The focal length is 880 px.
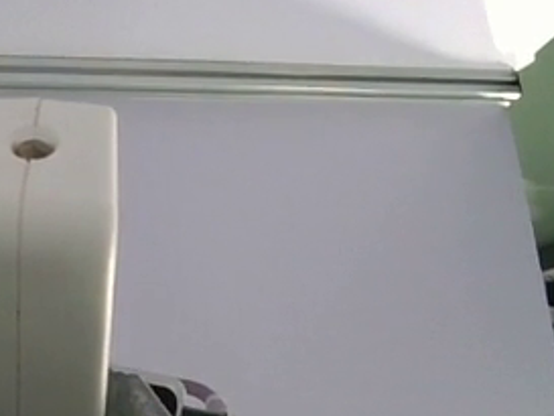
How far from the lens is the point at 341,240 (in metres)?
0.99

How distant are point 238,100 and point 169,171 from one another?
118mm

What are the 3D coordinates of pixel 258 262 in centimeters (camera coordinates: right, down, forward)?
(-2.3, 5.9, 94.8)

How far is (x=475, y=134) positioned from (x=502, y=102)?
5.2 centimetres

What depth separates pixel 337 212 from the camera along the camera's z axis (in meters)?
1.00

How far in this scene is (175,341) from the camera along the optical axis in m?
0.89

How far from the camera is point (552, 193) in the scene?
216.7 centimetres

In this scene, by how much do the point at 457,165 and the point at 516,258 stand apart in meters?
0.12

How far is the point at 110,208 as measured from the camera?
0.10 meters

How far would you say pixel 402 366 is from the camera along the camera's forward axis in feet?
3.17

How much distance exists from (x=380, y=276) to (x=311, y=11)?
290mm

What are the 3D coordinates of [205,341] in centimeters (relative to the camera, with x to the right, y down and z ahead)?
(-7.4, 13.8, 90.2)

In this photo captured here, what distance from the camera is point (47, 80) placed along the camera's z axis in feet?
2.98

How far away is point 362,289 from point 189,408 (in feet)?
2.23

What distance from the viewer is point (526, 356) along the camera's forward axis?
101.8 centimetres

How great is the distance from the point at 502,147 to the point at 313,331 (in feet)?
1.06

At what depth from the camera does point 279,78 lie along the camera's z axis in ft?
3.28

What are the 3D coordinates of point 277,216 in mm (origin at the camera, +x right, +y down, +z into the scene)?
(-5, 10, 972)
